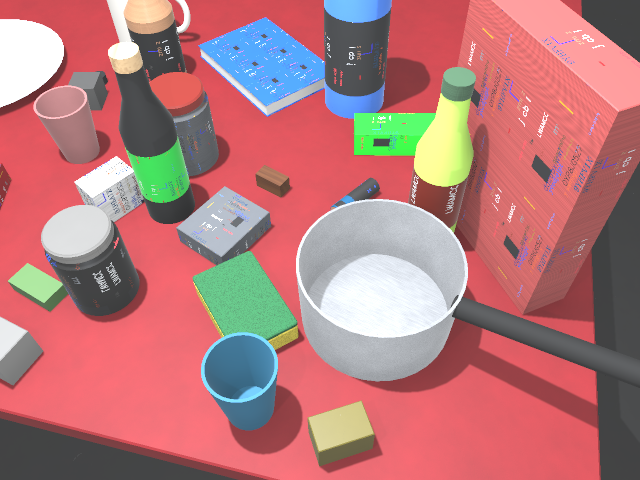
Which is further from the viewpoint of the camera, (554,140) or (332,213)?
(332,213)

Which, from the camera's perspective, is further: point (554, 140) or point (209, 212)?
point (209, 212)

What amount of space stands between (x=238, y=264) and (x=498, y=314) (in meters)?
0.29

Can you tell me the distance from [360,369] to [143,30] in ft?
1.85

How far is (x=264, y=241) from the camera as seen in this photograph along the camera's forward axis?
28.96 inches

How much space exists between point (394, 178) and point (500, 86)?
9.82 inches

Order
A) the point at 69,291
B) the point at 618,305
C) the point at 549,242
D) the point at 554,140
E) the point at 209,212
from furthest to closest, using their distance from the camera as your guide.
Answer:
the point at 618,305, the point at 209,212, the point at 69,291, the point at 549,242, the point at 554,140

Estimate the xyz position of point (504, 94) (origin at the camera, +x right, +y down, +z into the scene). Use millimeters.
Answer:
(174, -138, 567)

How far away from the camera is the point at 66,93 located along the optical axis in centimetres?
79.7

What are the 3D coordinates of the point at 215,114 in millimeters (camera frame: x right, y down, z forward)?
(-154, -186, 887)

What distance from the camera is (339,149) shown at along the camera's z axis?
836 millimetres

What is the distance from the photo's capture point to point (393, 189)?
2.582ft

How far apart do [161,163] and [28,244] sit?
21.1 centimetres

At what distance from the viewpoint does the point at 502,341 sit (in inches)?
25.39

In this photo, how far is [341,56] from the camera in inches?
31.50

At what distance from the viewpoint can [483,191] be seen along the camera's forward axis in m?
0.66

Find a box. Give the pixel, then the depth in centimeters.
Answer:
[224,226], 71.5 centimeters

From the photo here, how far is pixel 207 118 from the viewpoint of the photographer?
0.76 metres
